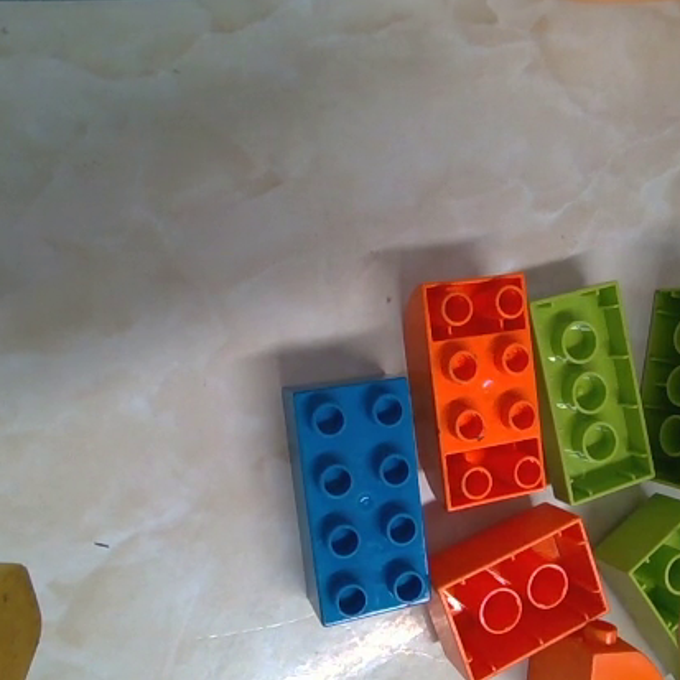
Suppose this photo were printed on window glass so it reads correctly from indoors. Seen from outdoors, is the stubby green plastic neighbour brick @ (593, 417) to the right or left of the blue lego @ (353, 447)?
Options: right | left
left
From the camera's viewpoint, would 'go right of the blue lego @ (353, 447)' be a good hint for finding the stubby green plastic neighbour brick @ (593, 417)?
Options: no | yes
yes
